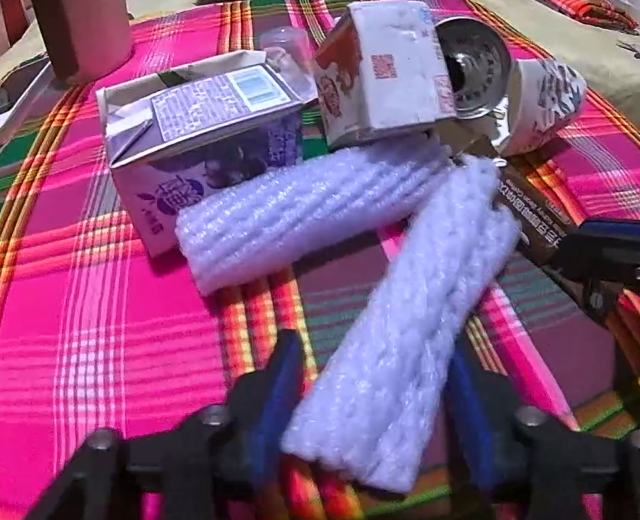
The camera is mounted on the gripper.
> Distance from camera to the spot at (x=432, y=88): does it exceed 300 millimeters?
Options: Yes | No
No
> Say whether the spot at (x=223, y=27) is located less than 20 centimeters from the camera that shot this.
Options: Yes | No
No
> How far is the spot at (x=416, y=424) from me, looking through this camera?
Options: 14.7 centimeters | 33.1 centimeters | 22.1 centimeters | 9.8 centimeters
9.8 centimeters
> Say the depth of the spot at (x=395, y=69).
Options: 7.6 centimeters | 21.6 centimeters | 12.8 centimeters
12.8 centimeters
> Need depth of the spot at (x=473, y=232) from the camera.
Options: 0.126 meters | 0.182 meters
0.126 meters
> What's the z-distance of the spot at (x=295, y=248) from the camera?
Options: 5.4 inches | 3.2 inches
5.4 inches
